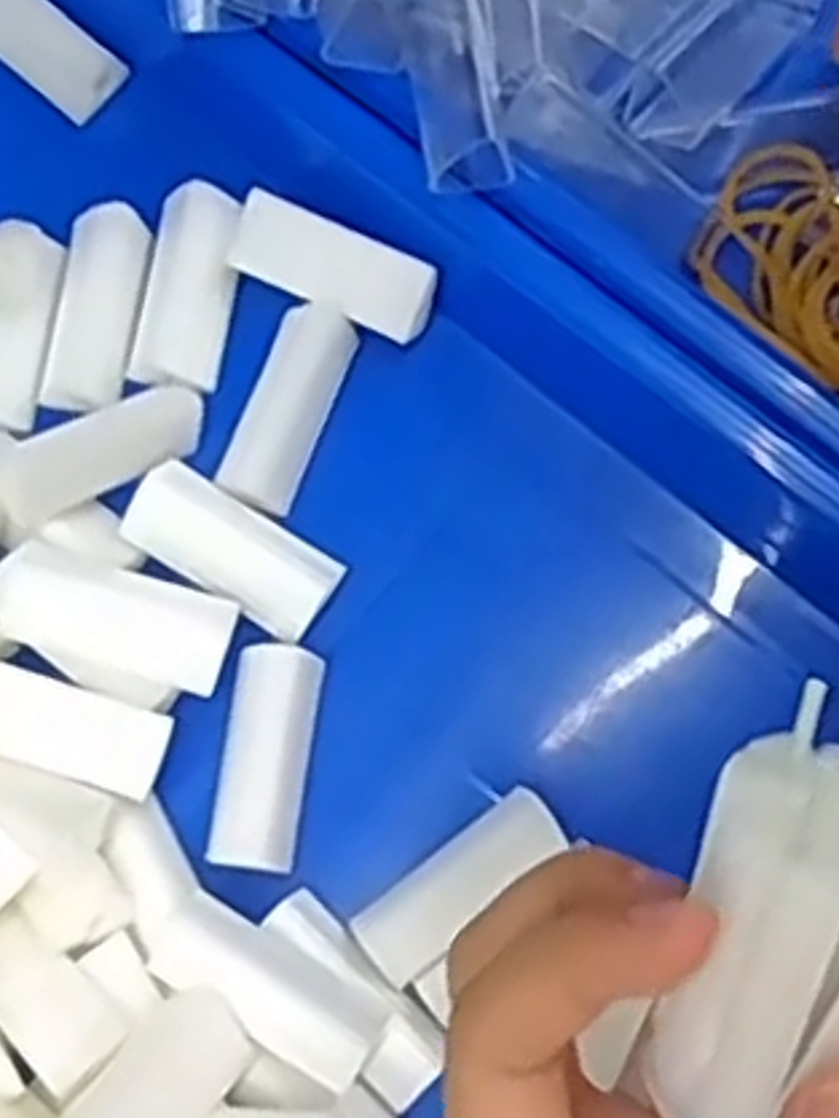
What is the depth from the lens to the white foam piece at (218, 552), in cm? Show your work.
Edge pixels: (135, 489), (323, 608)
Actual size across the view ≈ 4.8 cm
Size in the image = √((323 - 135)² + (608 - 489)²) = 222 px
Focal length ≈ 1530 px
Distance from the camera = focal length × actual size / size in the image = 1530 × 4.8 / 222 = 33.1 cm
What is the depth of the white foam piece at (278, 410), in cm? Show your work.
Edge pixels: (332, 309), (246, 504)
Actual size across the view ≈ 4.8 cm
Size in the image = √((332 - 246)² + (504 - 309)²) = 213 px
Distance from the camera = focal length × actual size / size in the image = 1530 × 4.8 / 213 = 34.5 cm
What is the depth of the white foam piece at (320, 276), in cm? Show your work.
Edge pixels: (236, 223), (431, 311)
Actual size across the view ≈ 4.8 cm
Size in the image = √((431 - 236)² + (311 - 223)²) = 214 px
Distance from the camera = focal length × actual size / size in the image = 1530 × 4.8 / 214 = 34.3 cm
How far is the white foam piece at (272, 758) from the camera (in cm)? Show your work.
Edge pixels: (285, 643), (248, 872)
Actual size across the view ≈ 4.8 cm
Size in the image = √((285 - 248)² + (872 - 643)²) = 232 px
Distance from the camera = focal length × actual size / size in the image = 1530 × 4.8 / 232 = 31.7 cm
